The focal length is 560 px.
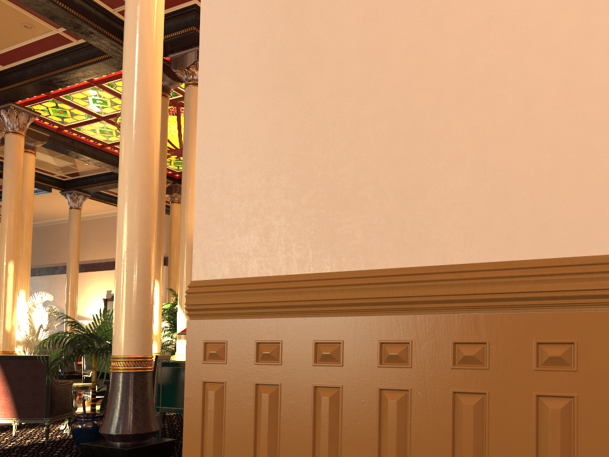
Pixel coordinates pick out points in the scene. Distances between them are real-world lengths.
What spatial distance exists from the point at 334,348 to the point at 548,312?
0.91 meters

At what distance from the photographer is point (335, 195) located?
259 centimetres

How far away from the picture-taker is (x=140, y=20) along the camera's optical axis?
5581mm

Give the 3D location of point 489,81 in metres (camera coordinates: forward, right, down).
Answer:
(2.34, 0.74, -0.58)

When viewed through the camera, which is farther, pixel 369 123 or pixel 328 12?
pixel 328 12

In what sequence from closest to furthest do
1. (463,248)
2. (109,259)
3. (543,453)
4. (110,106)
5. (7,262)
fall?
(543,453)
(463,248)
(7,262)
(110,106)
(109,259)

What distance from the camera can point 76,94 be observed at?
12456 millimetres

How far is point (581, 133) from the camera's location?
2112mm

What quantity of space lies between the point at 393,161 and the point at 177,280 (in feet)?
50.0

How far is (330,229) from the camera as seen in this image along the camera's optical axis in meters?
2.57

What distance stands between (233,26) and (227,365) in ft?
5.63

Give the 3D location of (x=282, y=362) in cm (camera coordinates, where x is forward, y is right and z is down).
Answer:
(254, -10, 62)

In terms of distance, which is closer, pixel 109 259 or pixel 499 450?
pixel 499 450

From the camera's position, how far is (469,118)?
2.35m

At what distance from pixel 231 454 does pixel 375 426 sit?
2.52 feet

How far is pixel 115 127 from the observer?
555 inches

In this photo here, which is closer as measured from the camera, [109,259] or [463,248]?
[463,248]

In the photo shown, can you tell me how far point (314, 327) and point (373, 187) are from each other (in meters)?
0.67

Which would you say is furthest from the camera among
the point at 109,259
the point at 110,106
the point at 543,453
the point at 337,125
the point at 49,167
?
the point at 109,259

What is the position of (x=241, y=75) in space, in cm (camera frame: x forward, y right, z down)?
(300, -32, -75)

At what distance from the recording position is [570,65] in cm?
219

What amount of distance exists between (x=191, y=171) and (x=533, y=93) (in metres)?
7.90

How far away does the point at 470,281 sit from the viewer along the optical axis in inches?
85.6
